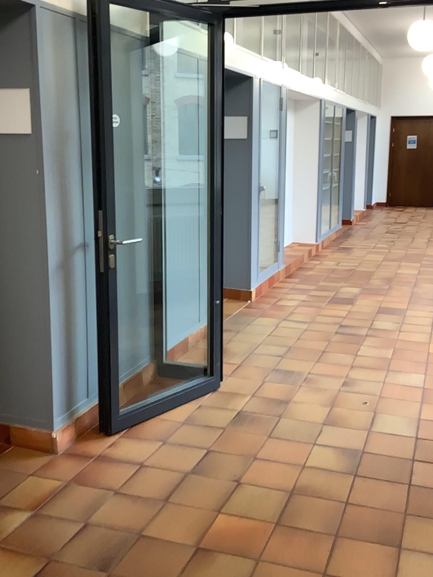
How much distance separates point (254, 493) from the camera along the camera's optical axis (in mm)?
2954

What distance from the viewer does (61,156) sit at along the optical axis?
3.19 metres

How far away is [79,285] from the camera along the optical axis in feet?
11.1

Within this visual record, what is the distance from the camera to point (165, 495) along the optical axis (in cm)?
294

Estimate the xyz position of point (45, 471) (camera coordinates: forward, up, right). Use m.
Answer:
(3.15, -0.86, -0.80)

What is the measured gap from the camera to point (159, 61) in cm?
401

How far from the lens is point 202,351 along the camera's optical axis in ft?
15.3

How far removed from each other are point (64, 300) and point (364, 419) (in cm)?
178

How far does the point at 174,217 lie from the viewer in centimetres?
433

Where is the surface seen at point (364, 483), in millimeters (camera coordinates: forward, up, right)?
(3022, -890, 677)

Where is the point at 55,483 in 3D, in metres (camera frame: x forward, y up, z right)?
(3.04, -0.88, -0.73)

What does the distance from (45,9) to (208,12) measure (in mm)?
996

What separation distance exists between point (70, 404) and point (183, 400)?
2.42 feet

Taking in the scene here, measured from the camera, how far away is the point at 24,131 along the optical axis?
3.13 m

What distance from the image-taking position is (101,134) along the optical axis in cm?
320

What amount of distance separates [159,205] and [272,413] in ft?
4.88
